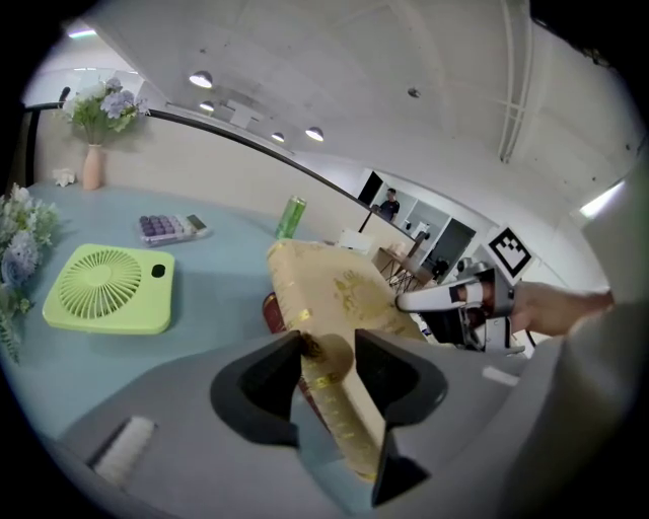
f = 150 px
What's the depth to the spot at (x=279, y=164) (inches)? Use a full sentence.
The spot at (x=279, y=164) appears at a camera distance of 21.9 in.
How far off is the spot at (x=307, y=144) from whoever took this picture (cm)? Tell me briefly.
The depth of the spot at (x=307, y=144) is 497.4 cm.
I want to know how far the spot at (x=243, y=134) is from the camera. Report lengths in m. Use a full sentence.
From where the picture was taken, the spot at (x=243, y=134) is about 4.387 m away.
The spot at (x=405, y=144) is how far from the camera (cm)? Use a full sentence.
In this image, the depth of the spot at (x=405, y=144) is roughly 281.0 cm.
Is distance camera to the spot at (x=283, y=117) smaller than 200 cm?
No
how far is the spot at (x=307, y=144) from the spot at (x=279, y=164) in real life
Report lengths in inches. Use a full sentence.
In the real scene, the spot at (x=279, y=164) and the spot at (x=307, y=144) are separated by 231.1 in, point to point.
